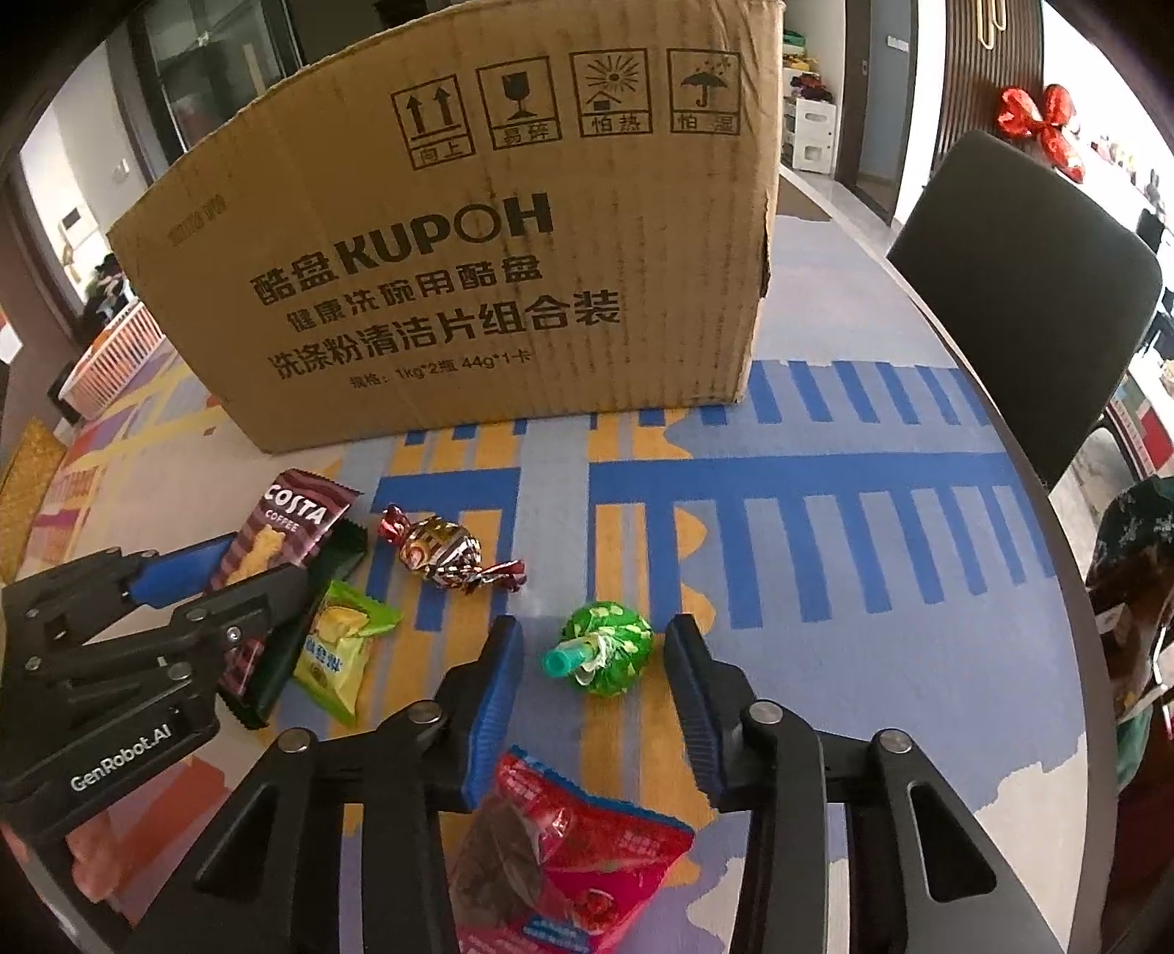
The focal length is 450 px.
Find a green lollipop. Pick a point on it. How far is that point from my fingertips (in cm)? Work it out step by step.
Where the fingertips would meet: pixel (597, 630), depth: about 12.9 cm
Green lollipop: pixel (613, 646), depth: about 10.5 cm
Ahead = object depth - fingertip depth = 10.5 - 12.9 = -2.4 cm
Right of the fingertips: about 0.4 cm
Down from the fingertips: about -0.3 cm
Straight-line distance = sqrt(ahead^2 + right^2 + down^2) = sqrt((-2.4)^2 + 0.4^2 + (-0.3)^2) = 2.5 cm
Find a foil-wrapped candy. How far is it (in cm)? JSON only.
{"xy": [448, 558], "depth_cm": 13.3}
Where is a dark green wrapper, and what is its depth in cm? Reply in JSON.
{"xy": [318, 585], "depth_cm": 13.5}
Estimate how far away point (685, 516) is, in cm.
14.8
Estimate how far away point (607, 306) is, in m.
0.13
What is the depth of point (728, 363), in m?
0.15
